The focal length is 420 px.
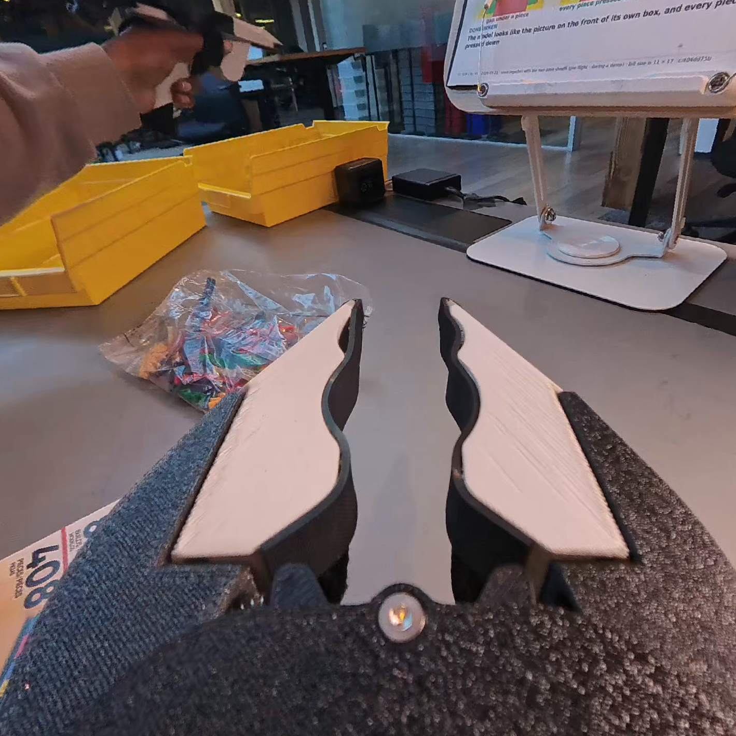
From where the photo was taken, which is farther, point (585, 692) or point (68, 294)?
point (68, 294)

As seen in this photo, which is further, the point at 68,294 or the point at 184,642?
the point at 68,294

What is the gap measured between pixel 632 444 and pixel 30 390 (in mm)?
453

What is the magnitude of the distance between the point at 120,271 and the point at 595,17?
54.4 cm

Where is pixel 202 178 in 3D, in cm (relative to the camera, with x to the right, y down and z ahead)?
(-27.9, -32.9, 73.6)

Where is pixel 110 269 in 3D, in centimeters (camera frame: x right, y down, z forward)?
(-29.2, -11.6, 50.8)

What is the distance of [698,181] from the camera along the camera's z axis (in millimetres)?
2492

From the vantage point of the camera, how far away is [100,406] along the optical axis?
1.127 feet

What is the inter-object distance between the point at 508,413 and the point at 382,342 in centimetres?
26.8

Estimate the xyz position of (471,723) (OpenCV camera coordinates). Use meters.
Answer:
(0.011, 0.037, 0.044)

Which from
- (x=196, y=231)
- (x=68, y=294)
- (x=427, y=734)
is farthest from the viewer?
(x=196, y=231)

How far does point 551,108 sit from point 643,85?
0.261ft

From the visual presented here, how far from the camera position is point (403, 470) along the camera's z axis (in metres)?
0.245

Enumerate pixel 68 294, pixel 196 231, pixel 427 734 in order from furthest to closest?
1. pixel 196 231
2. pixel 68 294
3. pixel 427 734

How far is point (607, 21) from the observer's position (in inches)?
11.49

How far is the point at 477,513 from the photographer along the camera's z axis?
69mm

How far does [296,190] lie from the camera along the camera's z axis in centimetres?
64.5

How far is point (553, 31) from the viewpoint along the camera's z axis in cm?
32.3

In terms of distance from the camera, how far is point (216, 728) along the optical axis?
4.6 cm

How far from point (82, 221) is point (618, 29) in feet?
1.721

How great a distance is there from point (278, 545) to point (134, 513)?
0.026m

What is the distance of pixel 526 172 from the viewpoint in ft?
10.392
